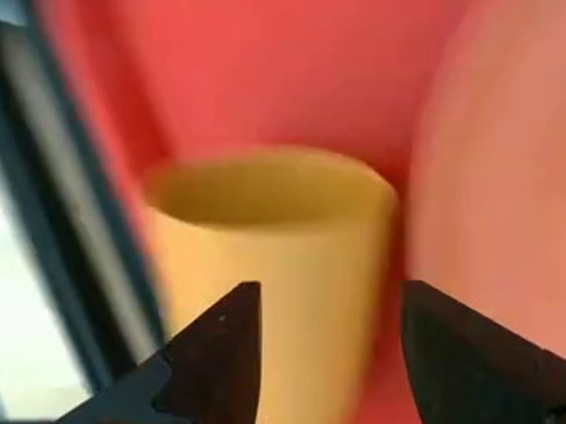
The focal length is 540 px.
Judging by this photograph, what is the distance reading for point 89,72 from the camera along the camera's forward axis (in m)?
0.215

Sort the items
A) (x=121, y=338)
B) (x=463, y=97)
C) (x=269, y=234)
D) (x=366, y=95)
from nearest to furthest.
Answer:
(x=269, y=234) → (x=463, y=97) → (x=366, y=95) → (x=121, y=338)

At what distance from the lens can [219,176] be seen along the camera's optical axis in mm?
173

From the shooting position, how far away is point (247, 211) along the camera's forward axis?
0.578 ft

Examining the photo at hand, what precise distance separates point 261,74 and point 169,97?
0.140ft

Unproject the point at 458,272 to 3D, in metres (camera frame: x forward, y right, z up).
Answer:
(0.181, 0.059, -0.020)

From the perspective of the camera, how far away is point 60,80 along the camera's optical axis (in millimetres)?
227

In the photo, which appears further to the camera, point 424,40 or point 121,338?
point 121,338

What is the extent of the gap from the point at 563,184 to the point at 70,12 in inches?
7.57

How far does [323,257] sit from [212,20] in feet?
0.365

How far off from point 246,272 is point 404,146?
0.077 m

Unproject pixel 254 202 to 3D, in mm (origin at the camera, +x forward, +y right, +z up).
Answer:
(176, -9, 3)

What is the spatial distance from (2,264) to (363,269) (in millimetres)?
212

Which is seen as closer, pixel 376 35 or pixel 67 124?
pixel 376 35

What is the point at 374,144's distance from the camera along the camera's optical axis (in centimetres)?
19.2

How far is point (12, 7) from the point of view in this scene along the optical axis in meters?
0.233

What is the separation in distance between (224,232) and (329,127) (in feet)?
0.237

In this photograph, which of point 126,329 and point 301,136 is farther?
point 126,329

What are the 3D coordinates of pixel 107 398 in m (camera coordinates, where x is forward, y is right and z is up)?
(0.060, -0.020, -0.021)

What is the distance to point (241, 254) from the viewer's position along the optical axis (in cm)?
14.5

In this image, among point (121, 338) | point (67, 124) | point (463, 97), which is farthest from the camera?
point (121, 338)

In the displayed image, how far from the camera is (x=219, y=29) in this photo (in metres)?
0.207

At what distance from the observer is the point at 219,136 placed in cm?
21.8
